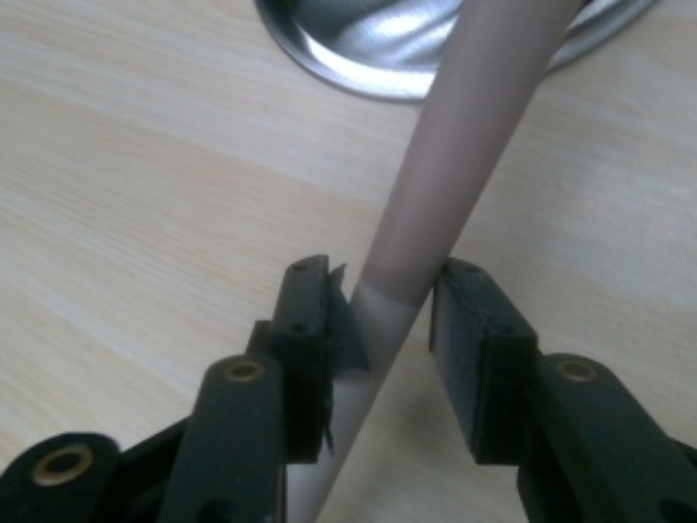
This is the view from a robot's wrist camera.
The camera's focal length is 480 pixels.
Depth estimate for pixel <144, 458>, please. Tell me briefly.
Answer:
Roughly 0.062 m from the viewpoint.
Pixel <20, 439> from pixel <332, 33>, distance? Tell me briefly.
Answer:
Somewhere around 0.193 m.
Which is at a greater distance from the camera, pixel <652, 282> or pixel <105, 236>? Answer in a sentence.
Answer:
Pixel <105, 236>, it's more distant.
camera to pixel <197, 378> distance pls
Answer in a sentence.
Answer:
The camera is 0.159 m from pixel <197, 378>.
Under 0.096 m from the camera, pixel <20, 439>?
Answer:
no
